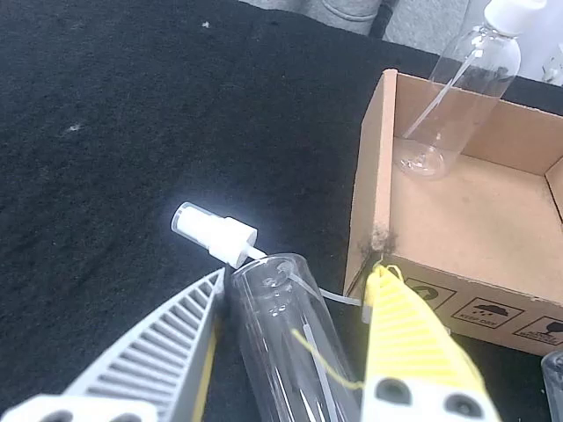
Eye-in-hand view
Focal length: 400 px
<question>From where the camera stands, is the surface at (248, 269) or the surface at (138, 356) closer?</question>
<answer>the surface at (138, 356)</answer>
<question>Give me the range from the camera to the surface at (382, 220). No need to be exact. Say it as you would aloud.</question>
<answer>seven inches</answer>
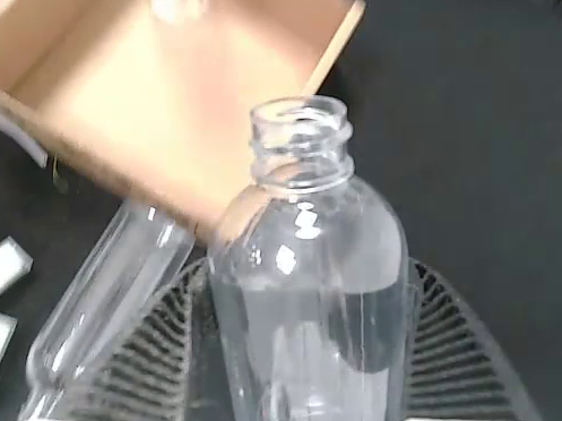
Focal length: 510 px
<question>From where the camera stands, is the surface at (469, 87) or the surface at (200, 135) closer?</question>
<answer>the surface at (200, 135)</answer>
<question>Give me the range from the camera to the surface at (3, 417). No need to be exact. Say it as you would aloud.</question>
<answer>ten inches</answer>
